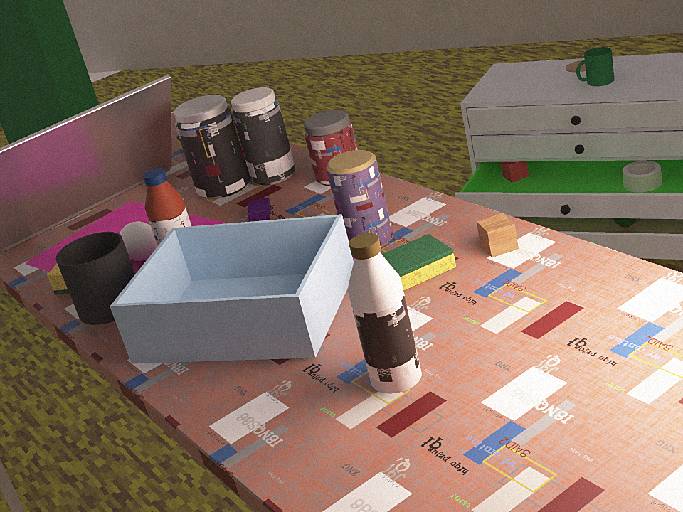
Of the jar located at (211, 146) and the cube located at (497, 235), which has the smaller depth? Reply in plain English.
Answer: Of the jar located at (211, 146) and the cube located at (497, 235), the lower depth value goes to the cube.
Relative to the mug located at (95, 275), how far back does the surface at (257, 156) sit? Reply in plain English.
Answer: Behind the mug located at (95, 275), at a greater camera distance, sits the surface at (257, 156), by 1 foot.
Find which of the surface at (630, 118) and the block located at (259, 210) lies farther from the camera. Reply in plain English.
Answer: Of the surface at (630, 118) and the block located at (259, 210), the one sitting further away is the surface at (630, 118).
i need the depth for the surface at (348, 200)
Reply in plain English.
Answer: The distance from the camera to the surface at (348, 200) is 4 feet.
